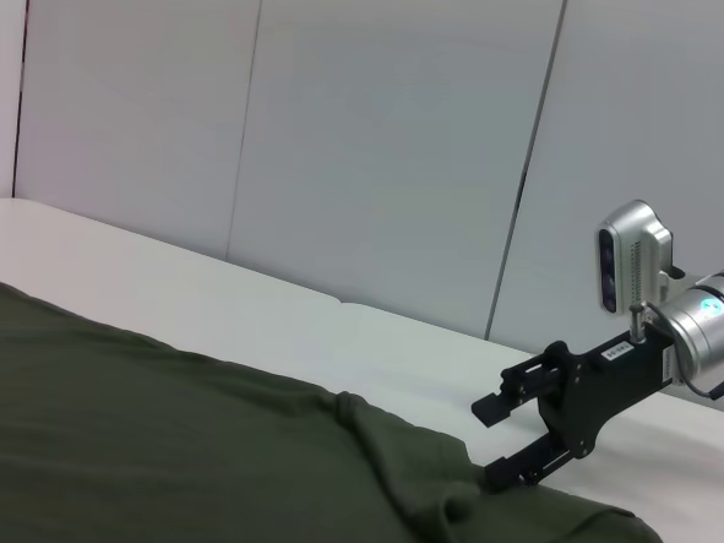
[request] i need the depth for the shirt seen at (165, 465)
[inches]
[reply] 18.6 in.
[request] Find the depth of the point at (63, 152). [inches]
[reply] 44.2 in.
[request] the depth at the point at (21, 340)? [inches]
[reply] 24.7 in.
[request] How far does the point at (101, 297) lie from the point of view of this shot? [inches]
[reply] 30.7 in.
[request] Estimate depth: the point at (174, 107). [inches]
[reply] 41.0 in.
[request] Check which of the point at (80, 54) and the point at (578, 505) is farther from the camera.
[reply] The point at (80, 54).
